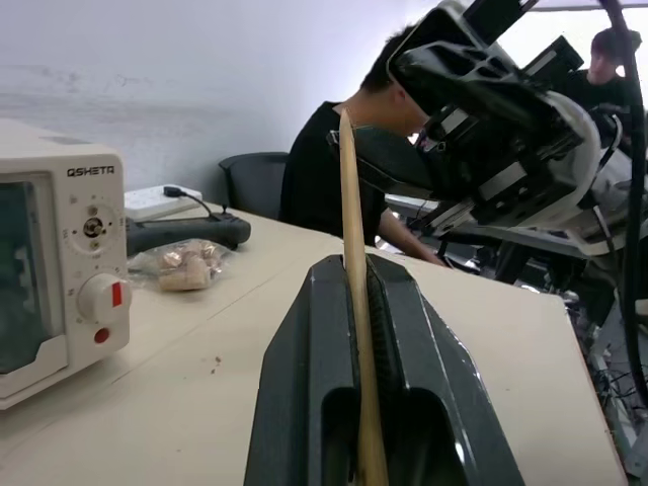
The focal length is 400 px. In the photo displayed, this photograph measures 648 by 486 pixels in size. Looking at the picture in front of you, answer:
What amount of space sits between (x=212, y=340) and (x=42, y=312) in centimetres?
17.7

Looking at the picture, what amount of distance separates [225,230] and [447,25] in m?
0.480

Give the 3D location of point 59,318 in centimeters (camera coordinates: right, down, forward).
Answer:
(-19.0, 5.4, 28.3)

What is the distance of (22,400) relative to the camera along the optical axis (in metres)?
0.300

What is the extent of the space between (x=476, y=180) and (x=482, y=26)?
0.075 m

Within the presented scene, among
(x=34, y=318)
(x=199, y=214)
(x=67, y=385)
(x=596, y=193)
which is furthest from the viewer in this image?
(x=199, y=214)

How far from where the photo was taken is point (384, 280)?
0.251ft

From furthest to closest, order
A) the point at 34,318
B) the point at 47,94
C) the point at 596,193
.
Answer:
the point at 47,94 → the point at 34,318 → the point at 596,193

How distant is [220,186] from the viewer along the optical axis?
929 millimetres

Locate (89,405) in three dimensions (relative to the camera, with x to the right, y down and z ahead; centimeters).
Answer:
(-18.3, 12.7, 30.8)

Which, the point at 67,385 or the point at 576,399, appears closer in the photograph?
the point at 67,385

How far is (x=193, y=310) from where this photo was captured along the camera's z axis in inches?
18.45

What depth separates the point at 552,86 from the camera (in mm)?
178

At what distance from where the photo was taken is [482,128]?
0.193 metres

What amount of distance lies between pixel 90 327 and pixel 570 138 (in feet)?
1.114

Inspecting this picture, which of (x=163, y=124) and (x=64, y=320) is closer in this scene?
(x=64, y=320)

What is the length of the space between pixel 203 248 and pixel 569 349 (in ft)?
1.652

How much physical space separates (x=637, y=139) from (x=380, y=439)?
18.3 cm

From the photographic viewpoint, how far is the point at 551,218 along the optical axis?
0.213m

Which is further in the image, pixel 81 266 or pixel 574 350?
pixel 574 350

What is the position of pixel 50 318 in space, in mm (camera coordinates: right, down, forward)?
(-192, 52, 276)

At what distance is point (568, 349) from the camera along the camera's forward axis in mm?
515

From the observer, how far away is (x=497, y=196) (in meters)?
0.197
